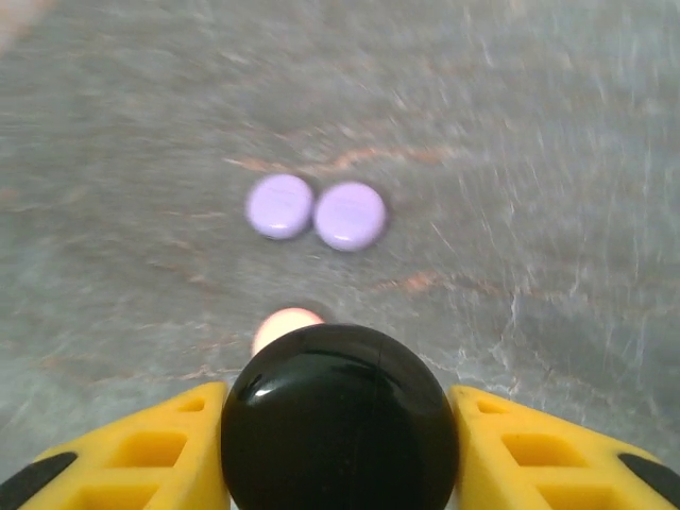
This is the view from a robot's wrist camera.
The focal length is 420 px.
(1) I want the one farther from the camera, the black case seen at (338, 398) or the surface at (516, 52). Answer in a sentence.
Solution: The surface at (516, 52) is farther.
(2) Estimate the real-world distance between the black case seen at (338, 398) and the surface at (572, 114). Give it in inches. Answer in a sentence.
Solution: It comes to 12.1 inches.
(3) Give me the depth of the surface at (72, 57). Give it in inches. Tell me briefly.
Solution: Looks like 17.4 inches.
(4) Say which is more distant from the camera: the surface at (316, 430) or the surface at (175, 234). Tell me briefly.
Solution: The surface at (175, 234).
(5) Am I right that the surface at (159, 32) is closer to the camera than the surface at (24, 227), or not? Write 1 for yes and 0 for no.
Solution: 0
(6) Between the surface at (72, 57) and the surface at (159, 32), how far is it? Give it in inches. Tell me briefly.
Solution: Best guess: 4.0 inches.
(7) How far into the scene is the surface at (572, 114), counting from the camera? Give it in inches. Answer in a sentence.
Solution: The depth is 11.8 inches.
